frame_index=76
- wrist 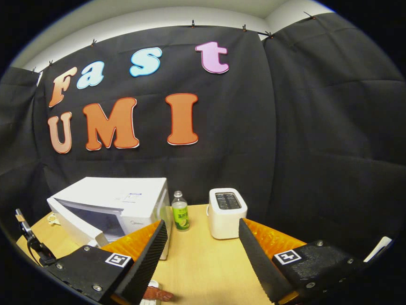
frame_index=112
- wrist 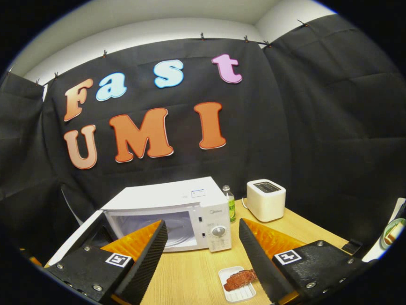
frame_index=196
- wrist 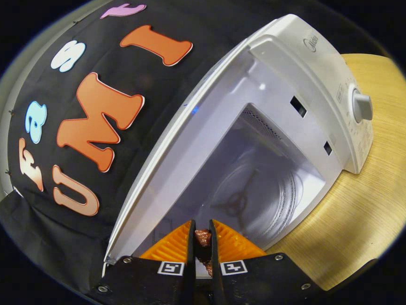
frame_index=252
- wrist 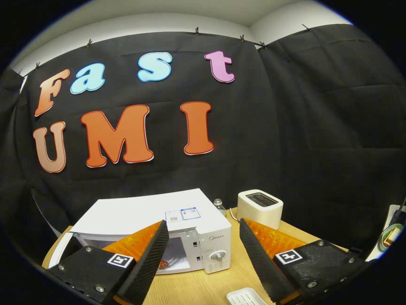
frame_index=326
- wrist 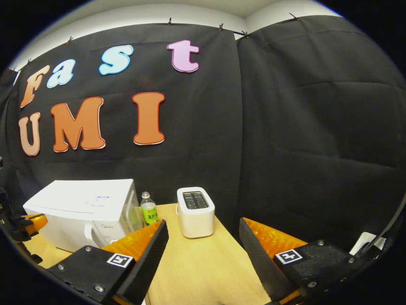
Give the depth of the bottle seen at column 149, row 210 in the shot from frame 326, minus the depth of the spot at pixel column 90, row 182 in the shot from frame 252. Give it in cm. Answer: -10.6 centimeters
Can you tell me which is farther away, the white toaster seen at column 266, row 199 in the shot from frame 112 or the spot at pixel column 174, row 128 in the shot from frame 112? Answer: the spot at pixel column 174, row 128 in the shot from frame 112
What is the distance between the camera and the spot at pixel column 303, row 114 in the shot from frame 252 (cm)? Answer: 77.4 centimeters
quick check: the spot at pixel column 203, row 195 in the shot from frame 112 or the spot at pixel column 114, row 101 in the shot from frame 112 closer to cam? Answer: the spot at pixel column 203, row 195 in the shot from frame 112
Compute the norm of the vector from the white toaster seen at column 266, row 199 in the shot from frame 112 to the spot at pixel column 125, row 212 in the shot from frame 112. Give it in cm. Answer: 53.8 centimeters
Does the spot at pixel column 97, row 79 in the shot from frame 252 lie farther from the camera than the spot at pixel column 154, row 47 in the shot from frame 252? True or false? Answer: false
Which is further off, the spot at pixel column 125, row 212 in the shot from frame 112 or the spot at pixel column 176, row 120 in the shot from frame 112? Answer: the spot at pixel column 176, row 120 in the shot from frame 112
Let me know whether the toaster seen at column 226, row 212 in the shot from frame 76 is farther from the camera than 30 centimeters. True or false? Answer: true
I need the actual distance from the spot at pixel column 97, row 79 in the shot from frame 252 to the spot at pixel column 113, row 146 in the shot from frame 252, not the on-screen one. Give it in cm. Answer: 46.3 centimeters
